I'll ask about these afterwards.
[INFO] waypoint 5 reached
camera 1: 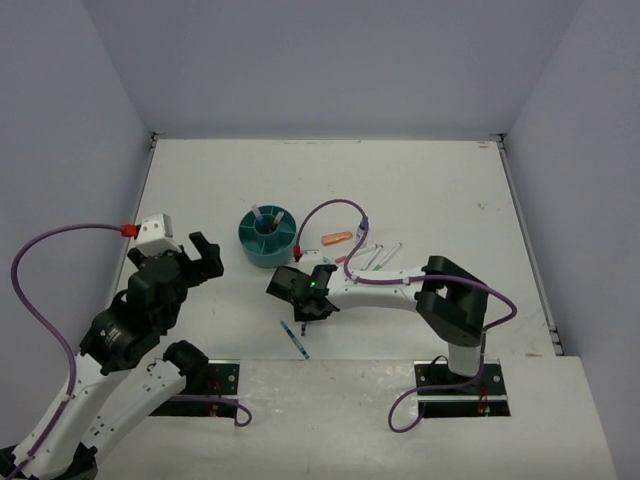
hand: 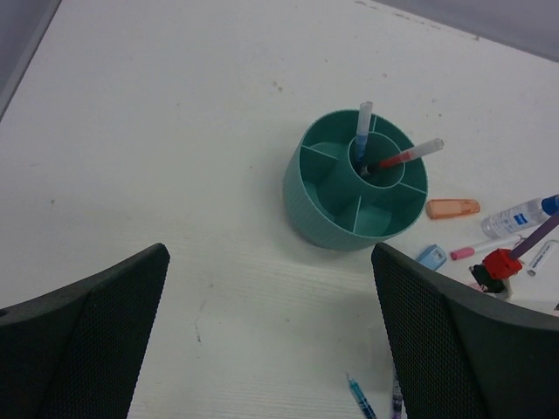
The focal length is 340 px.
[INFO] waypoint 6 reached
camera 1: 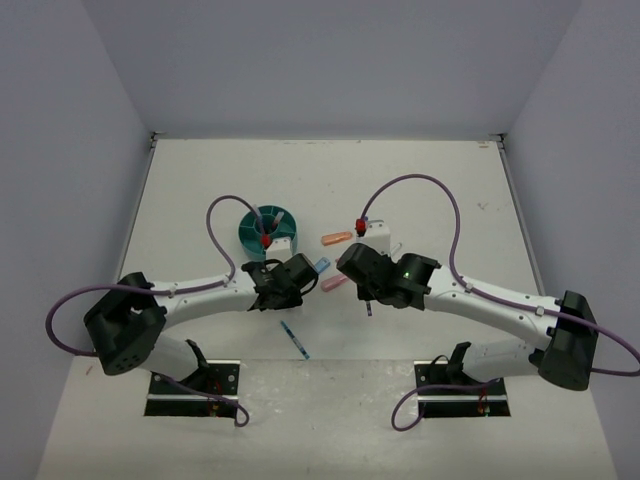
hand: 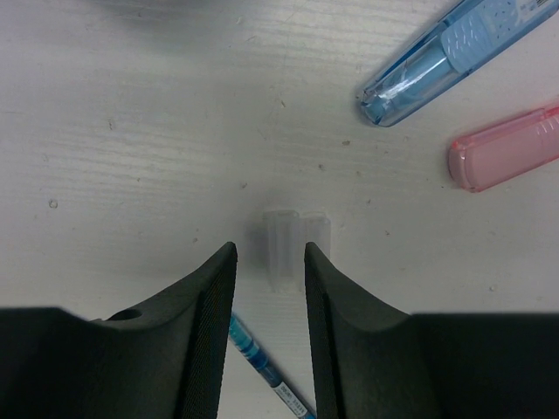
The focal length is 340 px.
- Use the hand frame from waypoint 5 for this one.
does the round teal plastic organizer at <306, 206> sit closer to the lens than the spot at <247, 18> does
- Yes.
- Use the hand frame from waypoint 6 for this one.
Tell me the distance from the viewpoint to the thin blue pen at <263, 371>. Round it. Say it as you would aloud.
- Nineteen centimetres.
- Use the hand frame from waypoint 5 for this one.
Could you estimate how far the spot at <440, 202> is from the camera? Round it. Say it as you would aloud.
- Forty-seven centimetres.
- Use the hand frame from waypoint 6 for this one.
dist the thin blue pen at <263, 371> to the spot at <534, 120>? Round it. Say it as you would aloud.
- Eighteen centimetres.
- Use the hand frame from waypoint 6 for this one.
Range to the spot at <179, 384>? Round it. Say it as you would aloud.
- Seven centimetres.
